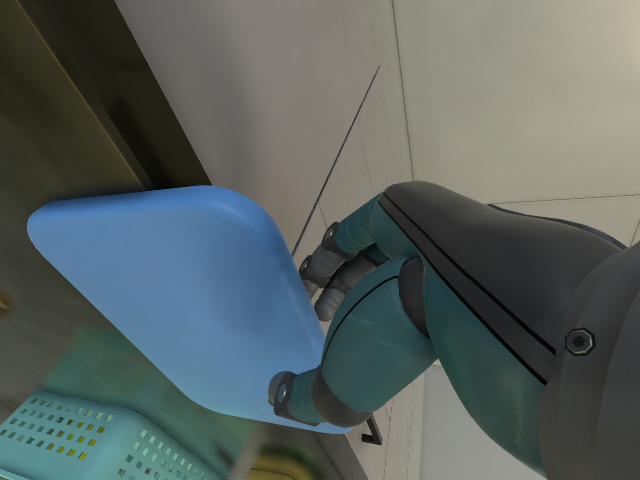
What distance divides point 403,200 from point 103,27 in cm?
12.8

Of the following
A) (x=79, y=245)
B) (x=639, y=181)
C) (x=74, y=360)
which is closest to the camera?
(x=79, y=245)

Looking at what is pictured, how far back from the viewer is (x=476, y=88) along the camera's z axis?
86.4cm

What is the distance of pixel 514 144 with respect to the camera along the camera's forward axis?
92.9 cm

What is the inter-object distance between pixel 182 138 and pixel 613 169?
112.4 cm

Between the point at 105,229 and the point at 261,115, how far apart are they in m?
0.177

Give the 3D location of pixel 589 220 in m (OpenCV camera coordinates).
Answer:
(0.791, -0.057, 1.016)

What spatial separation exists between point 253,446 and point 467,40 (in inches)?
35.85

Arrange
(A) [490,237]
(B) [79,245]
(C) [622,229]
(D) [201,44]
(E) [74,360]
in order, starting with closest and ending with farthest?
(A) [490,237] < (B) [79,245] < (D) [201,44] < (E) [74,360] < (C) [622,229]

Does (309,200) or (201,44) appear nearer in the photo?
(201,44)

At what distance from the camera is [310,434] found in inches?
12.07

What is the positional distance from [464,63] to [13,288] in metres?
0.939

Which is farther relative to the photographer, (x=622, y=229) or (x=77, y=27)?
(x=622, y=229)

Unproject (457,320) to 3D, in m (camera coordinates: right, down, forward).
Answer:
(0.027, 0.016, 0.067)

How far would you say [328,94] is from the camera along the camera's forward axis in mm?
455

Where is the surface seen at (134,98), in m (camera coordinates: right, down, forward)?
(-0.076, -0.058, 0.141)

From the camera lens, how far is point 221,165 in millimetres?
242

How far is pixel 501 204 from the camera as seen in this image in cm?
105.5

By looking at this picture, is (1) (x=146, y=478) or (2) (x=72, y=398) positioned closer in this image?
(1) (x=146, y=478)

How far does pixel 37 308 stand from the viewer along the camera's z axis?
278 mm

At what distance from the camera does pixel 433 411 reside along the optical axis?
1407 mm

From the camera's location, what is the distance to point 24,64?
0.408 feet

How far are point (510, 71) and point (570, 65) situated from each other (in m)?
0.121
